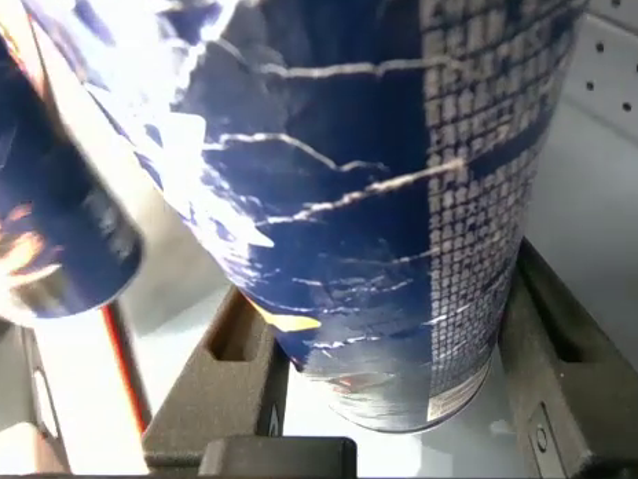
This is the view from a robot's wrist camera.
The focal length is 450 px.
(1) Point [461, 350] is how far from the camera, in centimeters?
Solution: Around 8.5 centimeters.
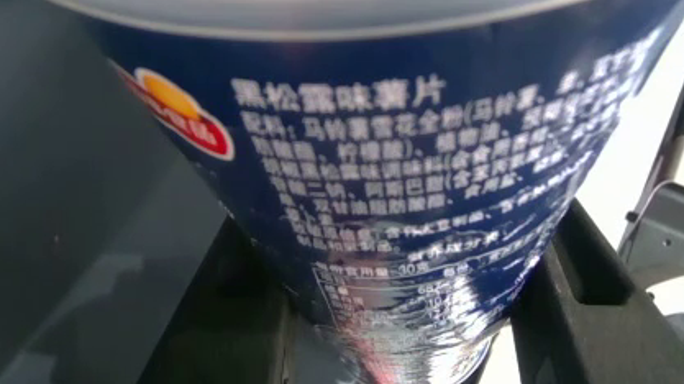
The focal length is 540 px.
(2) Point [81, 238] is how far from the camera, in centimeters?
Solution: Around 23.3 centimeters.
